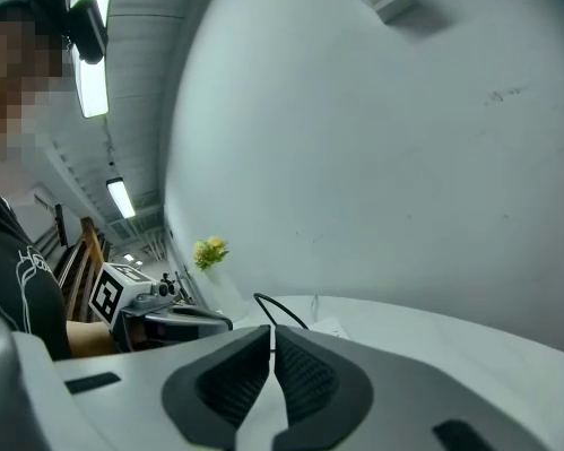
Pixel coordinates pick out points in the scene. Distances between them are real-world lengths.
the spot at pixel column 309, row 309–the spot at pixel column 269, row 95 distance	66 centimetres
the spot at pixel column 155, row 289 distance from viewpoint	20 centimetres
the spot at pixel column 406, row 180 depth value	29 centimetres
the spot at pixel column 126, row 222 camera depth	263 centimetres
Distance (the spot at pixel column 215, row 208, the spot at pixel column 155, row 289)	84 centimetres
d_depth(the spot at pixel column 215, row 208, the spot at pixel column 309, row 309)	51 centimetres
